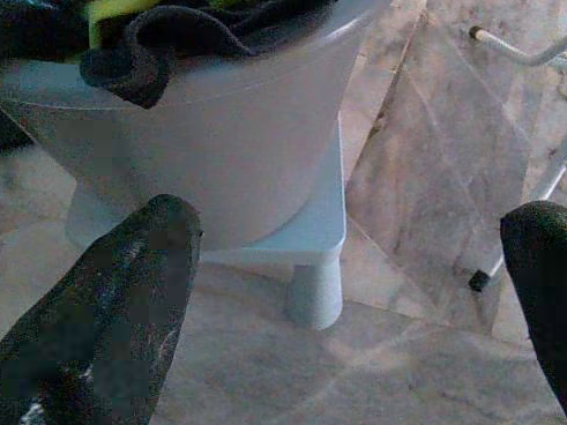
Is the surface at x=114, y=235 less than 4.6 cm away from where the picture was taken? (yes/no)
no
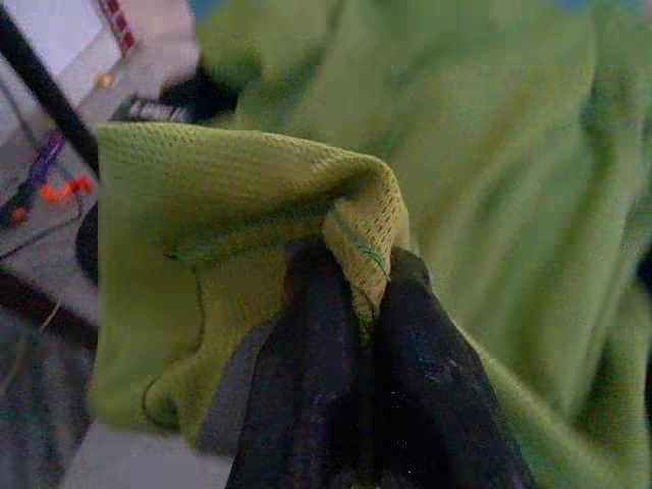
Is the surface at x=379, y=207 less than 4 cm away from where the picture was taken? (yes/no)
no
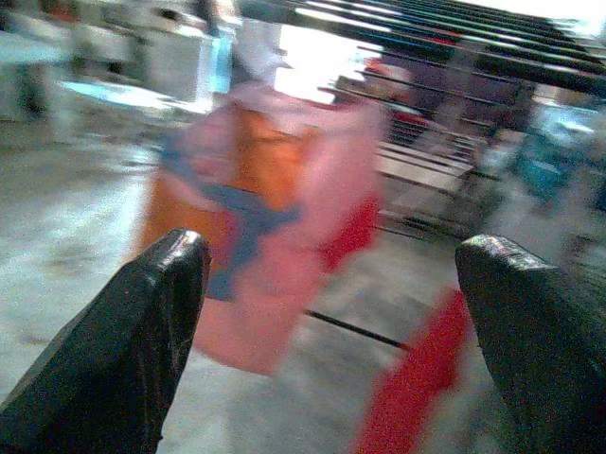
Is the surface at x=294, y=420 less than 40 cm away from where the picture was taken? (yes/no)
no
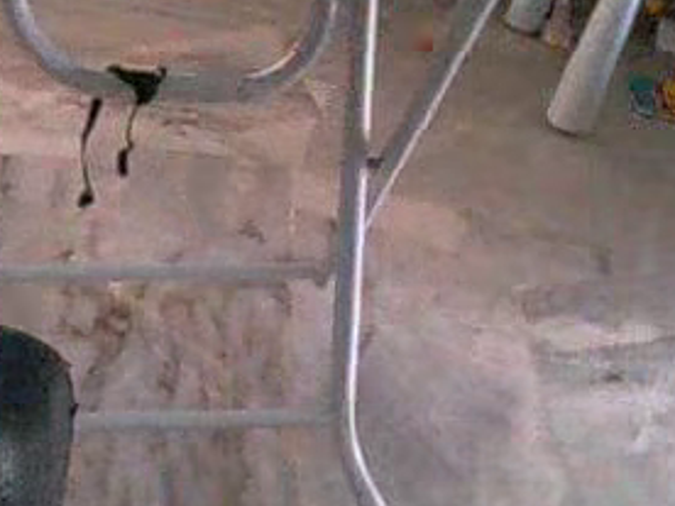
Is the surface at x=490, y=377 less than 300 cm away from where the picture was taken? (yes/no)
yes
